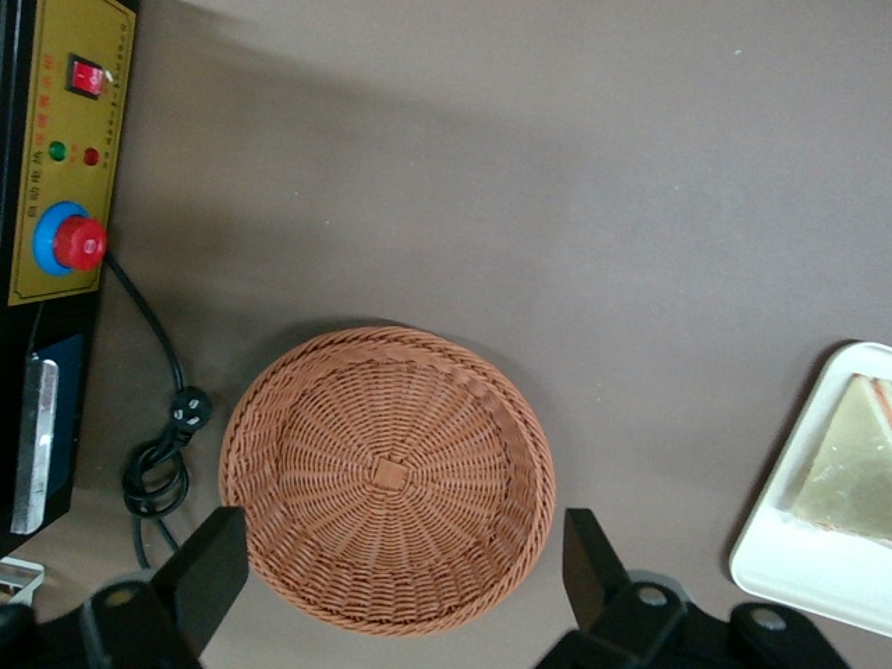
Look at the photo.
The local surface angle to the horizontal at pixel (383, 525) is 0°.
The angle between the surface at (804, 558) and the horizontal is 0°.
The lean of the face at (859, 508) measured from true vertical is 88°.
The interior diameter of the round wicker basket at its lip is 271 mm.
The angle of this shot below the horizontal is 78°.
